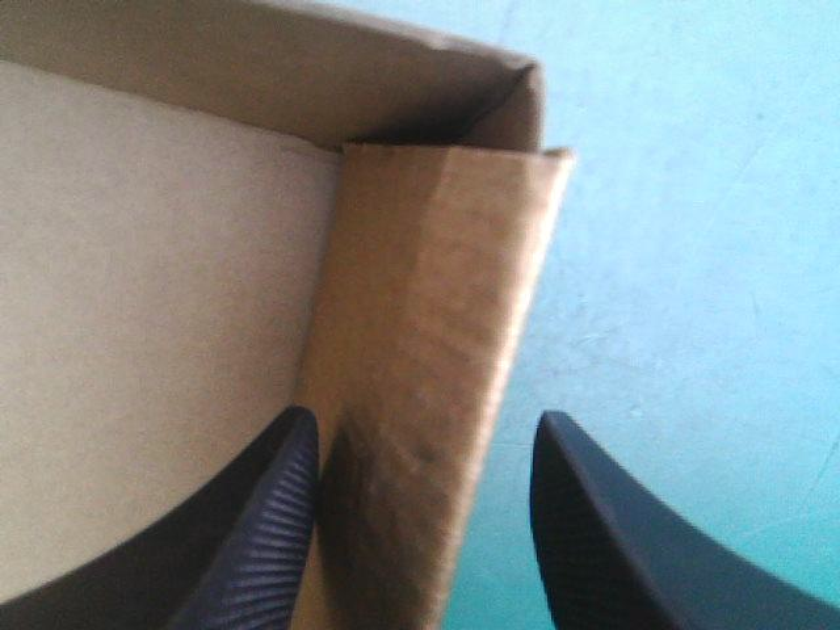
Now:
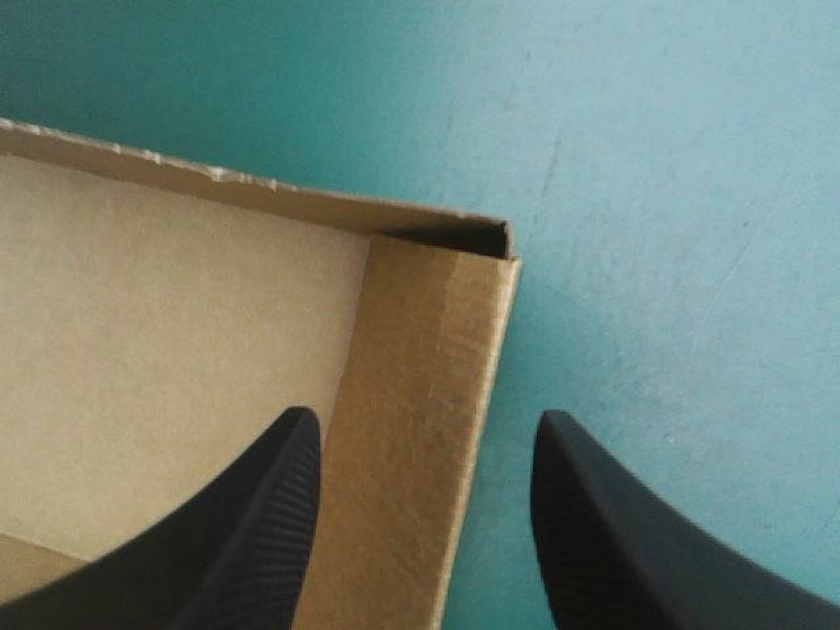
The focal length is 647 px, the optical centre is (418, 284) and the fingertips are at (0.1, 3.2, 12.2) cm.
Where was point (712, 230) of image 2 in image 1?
[718, 123]
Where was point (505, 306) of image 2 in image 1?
[535, 261]
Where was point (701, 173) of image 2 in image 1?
[715, 36]
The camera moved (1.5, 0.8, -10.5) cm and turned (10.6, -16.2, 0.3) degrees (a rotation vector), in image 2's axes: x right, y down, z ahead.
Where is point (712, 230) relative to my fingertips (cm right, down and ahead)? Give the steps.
Match in image 1: (718, 123)
Lens distortion: small
Without the rotation = (718, 123) rotated by (-10.6, 16.2, -0.3) degrees = (966, 225)
Disparity in x = 966 - 712 = 254 px
Pixels from centre = 966 - 418 = 548 px
Depth = (focal length * move right - pixels from centre * move ahead) / disparity = (647 * 1.5 - 548 * (-10.5)) / 254 = (970.5 - (-5754)) / 254 = 6724.5 / 254 = 26.5 cm
Right of the camera = (x - centre x) * depth / focal length = (712 - 418) * 26.5 / 647 = 12.0 cm
Down from the camera = (y - centre y) * depth / focal length = (230 - 284) * 26.5 / 647 = -2.2 cm
Offset = (right, down, depth) - fingertips = (12.0, -2.2, 26.5) - (0.1, 3.2, 12.2) = (11.9, -5.4, 14.3) cm
Between the fingers? no
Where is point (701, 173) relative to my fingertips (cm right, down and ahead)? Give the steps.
Match in image 1: (715, 36)
Lens distortion: small
Without the rotation = (715, 36) rotated by (-10.6, 16.2, -0.3) degrees = (949, 130)
Disparity in x = 949 - 701 = 248 px
Pixels from centre = 949 - 418 = 531 px
Depth = (focal length * move right - pixels from centre * move ahead) / disparity = (647 * 1.5 - 531 * (-10.5)) / 248 = (970.5 - (-5575.5)) / 248 = 6546 / 248 = 26.4 cm
Right of the camera ≈ 11.4 cm
Down from the camera ≈ -4.5 cm
Offset = (right, down, depth) - fingertips = (11.4, -4.5, 26.4) - (0.1, 3.2, 12.2) = (11.3, -7.7, 14.2) cm
Between the fingers? no
